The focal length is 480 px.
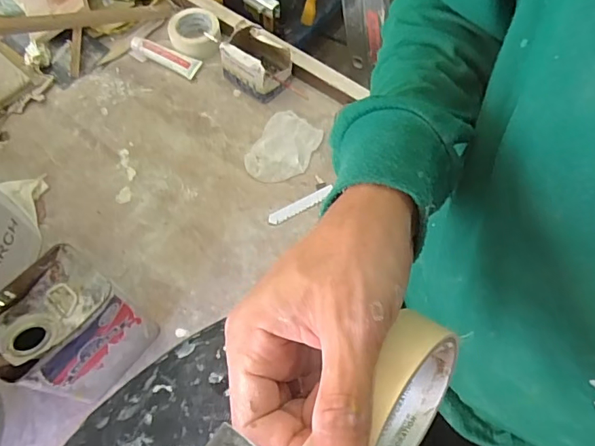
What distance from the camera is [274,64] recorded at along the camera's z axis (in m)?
1.01

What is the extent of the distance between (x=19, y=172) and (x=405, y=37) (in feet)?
2.71

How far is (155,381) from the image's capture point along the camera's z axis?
0.45 m

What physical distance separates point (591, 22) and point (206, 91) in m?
0.88

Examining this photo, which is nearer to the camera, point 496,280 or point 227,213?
point 496,280

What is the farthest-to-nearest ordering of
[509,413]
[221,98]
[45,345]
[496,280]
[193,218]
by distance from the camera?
[221,98] → [193,218] → [45,345] → [509,413] → [496,280]

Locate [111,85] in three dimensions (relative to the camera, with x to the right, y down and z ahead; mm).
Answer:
(-386, -284, 985)

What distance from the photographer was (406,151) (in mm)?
238

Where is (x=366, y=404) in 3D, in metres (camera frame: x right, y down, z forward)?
(0.027, 0.071, 0.191)

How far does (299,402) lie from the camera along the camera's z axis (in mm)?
233

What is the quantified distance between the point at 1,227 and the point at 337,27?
1.13 metres

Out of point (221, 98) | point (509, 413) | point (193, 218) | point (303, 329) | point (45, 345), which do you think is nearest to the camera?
point (303, 329)

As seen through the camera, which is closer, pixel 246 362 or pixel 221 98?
pixel 246 362

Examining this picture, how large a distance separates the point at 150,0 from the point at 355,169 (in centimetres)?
100.6

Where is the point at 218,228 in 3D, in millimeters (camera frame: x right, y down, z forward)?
(-145, 10, 880)

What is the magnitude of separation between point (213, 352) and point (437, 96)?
0.948 ft

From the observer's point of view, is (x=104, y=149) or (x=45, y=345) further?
(x=104, y=149)

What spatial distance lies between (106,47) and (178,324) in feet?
2.03

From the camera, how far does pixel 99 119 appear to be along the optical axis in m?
0.95

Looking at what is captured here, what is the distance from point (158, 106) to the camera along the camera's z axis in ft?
3.19

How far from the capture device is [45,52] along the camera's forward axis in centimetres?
96.6

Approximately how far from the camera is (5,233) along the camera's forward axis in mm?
735

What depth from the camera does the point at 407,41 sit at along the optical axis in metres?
0.30
